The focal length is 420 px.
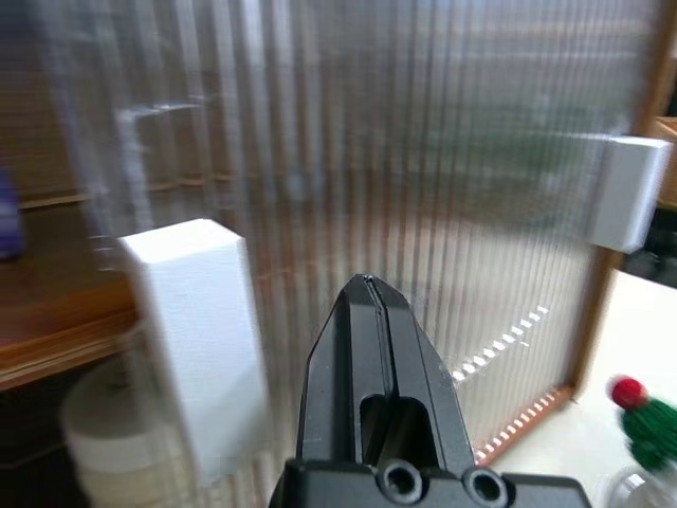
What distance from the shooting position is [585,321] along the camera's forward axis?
257 mm

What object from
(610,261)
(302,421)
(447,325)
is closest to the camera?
(302,421)

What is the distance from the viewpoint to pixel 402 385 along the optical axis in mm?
70

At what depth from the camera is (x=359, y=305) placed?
8.6 cm

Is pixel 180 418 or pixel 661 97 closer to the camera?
pixel 180 418

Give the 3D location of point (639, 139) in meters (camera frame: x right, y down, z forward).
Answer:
(0.149, -0.058, 0.203)

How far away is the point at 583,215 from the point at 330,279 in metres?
0.155

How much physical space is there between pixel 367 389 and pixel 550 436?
10.05 inches

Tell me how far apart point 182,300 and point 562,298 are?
0.689 feet

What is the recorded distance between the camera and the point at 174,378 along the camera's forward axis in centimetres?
7.4

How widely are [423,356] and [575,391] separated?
27.0 cm

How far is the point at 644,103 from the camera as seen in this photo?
0.208 m

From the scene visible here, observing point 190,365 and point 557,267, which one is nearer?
point 190,365

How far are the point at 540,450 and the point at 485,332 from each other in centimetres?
12.5

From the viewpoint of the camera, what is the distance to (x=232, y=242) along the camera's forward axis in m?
0.074

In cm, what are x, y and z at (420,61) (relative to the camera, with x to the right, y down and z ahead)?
(2.3, -5.4, 11.4)

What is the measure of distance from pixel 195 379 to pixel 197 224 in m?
0.030

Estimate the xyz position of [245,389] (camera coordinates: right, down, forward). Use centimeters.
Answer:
(-1.8, 2.7, 8.2)

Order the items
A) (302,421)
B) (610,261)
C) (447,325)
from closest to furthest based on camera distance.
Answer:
(302,421) → (447,325) → (610,261)

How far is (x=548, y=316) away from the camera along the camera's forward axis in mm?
220

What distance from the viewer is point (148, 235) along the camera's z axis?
3.07 inches

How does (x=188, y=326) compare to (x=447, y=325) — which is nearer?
(x=188, y=326)

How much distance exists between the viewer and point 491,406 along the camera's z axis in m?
0.222
